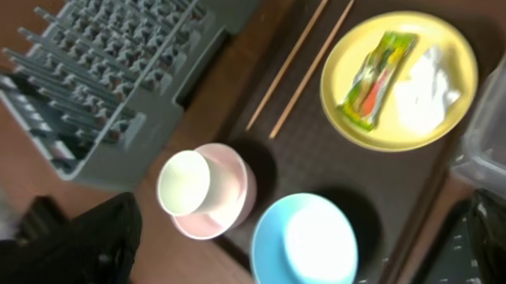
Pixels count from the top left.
What horizontal direction, left or right, takes the white cup to the light blue bowl at <304, 247> in this picture?
Answer: right
Within the camera frame, is the white cup situated up or down from the snack wrapper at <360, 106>?
Answer: down
Which sideways move, left or right, gets the gripper away from the brown serving tray at <380, 185>?
Answer: left
Is rightward gripper motion going to take it away from the snack wrapper? (Y/N)
Answer: N
Against the light blue bowl at <304, 247>, is the plate at <389, 137> down or up in the picture?
Answer: up
Going by the photo, to move the white cup to where the plate at <389, 137> is, would you go right or left?
Answer: right
